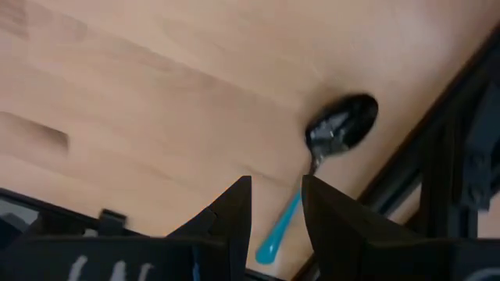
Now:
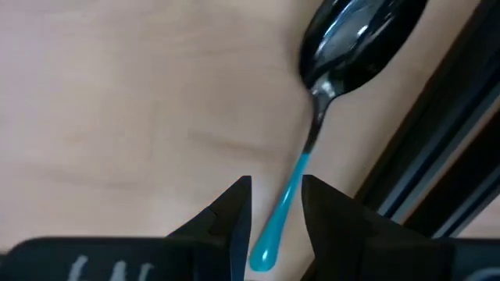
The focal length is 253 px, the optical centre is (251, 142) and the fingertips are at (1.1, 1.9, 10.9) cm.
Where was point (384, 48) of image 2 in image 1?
[354, 138]
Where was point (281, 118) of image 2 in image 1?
[290, 163]
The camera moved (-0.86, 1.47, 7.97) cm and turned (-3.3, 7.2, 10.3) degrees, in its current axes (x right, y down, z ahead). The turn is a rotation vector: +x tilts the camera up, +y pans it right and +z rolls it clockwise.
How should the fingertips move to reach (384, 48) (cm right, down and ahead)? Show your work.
In image 1: (354, 138)
Lens distortion: small
Corrected for the turn = (354, 138) rotated by (3.3, -7.2, -10.3) degrees = (316, 109)
Parallax in x = 316 − 384 = -68 px
Pixels from centre = 316 − 251 = 65 px
Depth = (focal length × move right − pixels from centre × move ahead) / parallax = (253 × (-0.86) − 65 × 7.97) / (-68) = (-217.58 − 518.05) / (-68) = -735.63 / (-68) = 10.8 cm
Right of the camera = (x − centre x) × depth / focal length = (384 − 251) × 10.8 / 253 = 5.7 cm
Down from the camera = (y − centre y) × depth / focal length = (48 − 142) × 10.8 / 253 = -4.0 cm
From the fingertips = (right, down, depth) − fingertips = (5.7, -4.0, 10.8) − (1.1, 1.9, 10.9) = (4.6, -5.9, -0.1) cm
Between the fingers? no
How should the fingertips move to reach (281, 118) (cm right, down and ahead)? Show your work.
In image 1: (290, 163)
Lens distortion: small
Corrected for the turn = (290, 163) rotated by (3.3, -7.2, -10.3) degrees = (260, 144)
Parallax in y = 144 − 118 = 26 px
Pixels from centre = 144 − 142 = 2 px
Depth = (focal length × move down − pixels from centre × move ahead) / parallax = (253 × 1.47 − 2 × 7.97) / 26 = (371.91 − 15.94) / 26 = 355.97 / 26 = 13.7 cm
Right of the camera = (x − centre x) × depth / focal length = (281 − 251) × 13.7 / 253 = 1.6 cm
Down from the camera = (y − centre y) × depth / focal length = (118 − 142) × 13.7 / 253 = -1.3 cm
From the fingertips = (right, down, depth) − fingertips = (1.6, -1.3, 13.7) − (1.1, 1.9, 10.9) = (0.5, -3.2, 2.8) cm
Between the fingers? no
